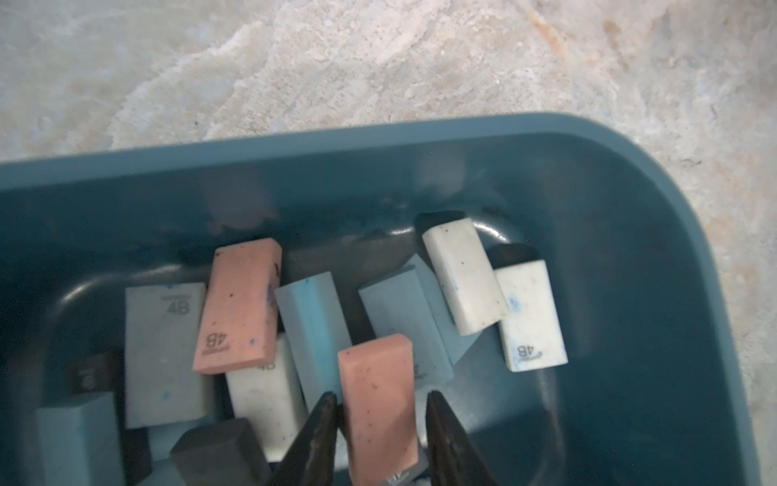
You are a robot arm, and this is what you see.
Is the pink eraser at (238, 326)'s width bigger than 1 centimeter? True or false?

true

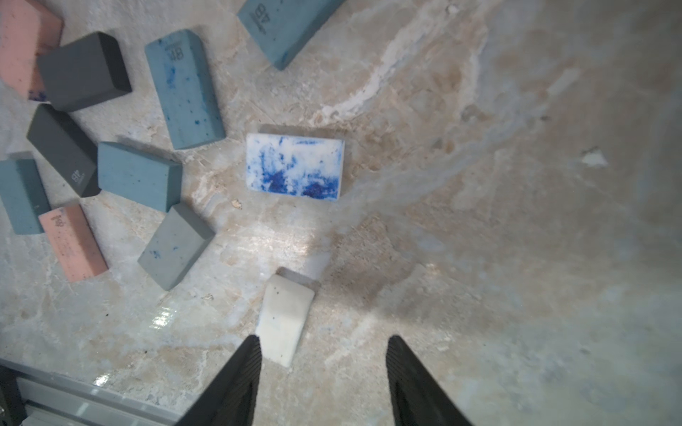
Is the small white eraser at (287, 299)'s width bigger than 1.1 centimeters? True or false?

true

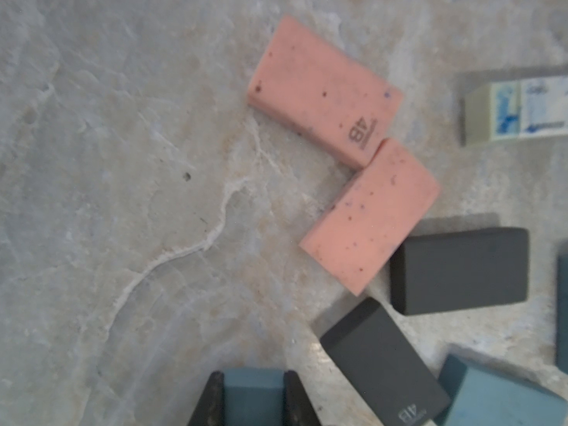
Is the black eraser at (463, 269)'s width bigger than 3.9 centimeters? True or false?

false

